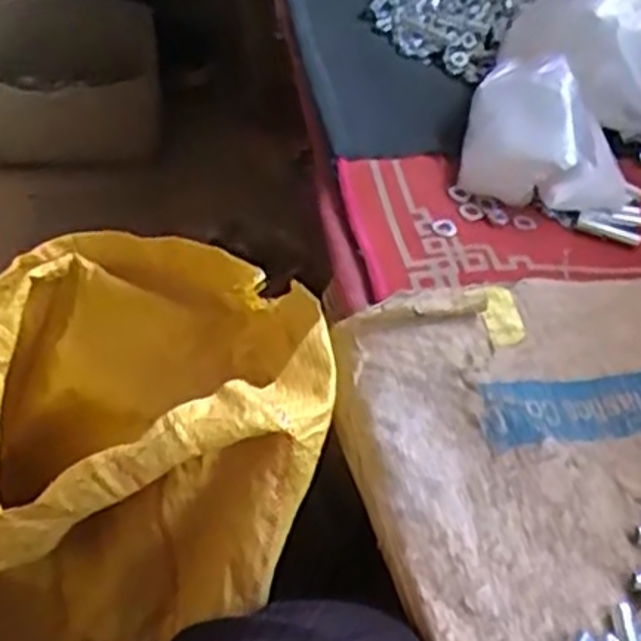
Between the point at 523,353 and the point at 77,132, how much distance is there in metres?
0.892

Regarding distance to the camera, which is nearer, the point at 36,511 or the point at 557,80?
the point at 36,511

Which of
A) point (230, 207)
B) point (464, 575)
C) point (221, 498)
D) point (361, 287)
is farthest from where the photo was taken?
point (230, 207)

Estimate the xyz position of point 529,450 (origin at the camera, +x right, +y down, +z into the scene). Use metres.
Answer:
(0.110, 0.069, 0.459)

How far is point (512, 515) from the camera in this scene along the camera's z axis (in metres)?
0.446

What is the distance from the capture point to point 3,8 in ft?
3.543

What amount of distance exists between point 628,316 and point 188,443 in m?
0.281

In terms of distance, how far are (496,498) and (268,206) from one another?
3.206 ft

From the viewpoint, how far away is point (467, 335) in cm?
49.6

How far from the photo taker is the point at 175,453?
423 mm

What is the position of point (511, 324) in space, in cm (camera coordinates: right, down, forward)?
(11.2, 0.3, 50.5)

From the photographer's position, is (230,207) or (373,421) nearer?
(373,421)

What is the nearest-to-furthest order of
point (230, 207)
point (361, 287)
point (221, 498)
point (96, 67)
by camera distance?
point (221, 498) → point (361, 287) → point (96, 67) → point (230, 207)

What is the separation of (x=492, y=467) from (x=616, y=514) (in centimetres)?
6.7

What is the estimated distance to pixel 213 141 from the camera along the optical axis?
1.285 metres

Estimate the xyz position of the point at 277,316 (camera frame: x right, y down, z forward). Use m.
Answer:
(-0.025, -0.003, 0.508)

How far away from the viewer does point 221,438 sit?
422mm

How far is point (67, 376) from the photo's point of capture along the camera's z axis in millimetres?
604

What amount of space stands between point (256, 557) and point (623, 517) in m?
0.192

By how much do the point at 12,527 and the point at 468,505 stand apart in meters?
0.241

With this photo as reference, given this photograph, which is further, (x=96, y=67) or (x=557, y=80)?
(x=96, y=67)

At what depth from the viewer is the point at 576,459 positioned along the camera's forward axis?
46.1 centimetres

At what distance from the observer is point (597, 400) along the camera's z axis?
0.497 metres
